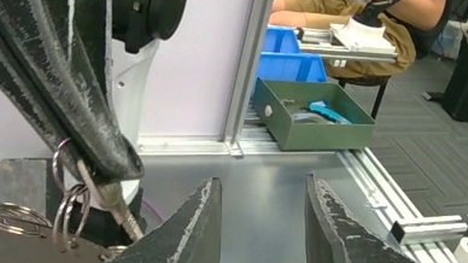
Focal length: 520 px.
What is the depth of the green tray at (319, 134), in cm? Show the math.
Real size ≈ 23.5 cm
Edge pixels: (259, 114), (372, 120)
Apparent size = √((372 − 259)² + (120 − 114)²) = 113 px
Depth = focal length × real size / apparent size = 520 × 23.5 / 113 = 108.1 cm
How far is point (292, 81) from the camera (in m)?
1.138
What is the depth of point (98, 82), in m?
0.188
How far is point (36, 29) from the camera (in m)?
0.151
